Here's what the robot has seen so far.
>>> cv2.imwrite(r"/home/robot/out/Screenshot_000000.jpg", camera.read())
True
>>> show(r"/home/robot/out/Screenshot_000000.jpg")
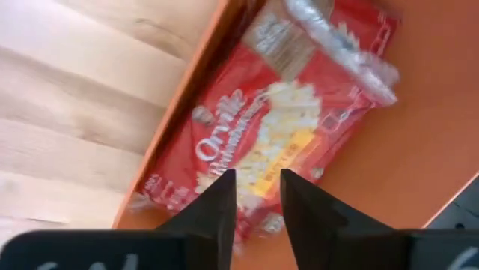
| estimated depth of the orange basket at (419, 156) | 0.175 metres |
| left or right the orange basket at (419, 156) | right |
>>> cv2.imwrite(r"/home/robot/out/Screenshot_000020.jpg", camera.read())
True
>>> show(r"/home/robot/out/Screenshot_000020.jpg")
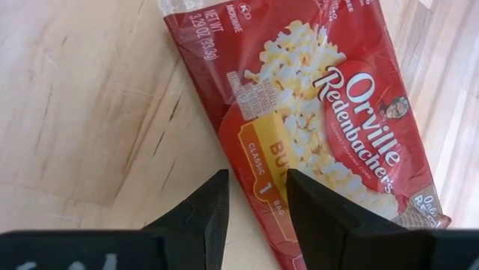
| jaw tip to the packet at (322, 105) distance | 0.044 metres |
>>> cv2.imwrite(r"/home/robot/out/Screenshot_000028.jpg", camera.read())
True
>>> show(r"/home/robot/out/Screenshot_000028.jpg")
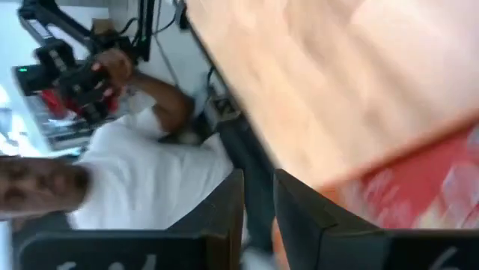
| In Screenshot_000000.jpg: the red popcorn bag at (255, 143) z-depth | 0.160 metres |
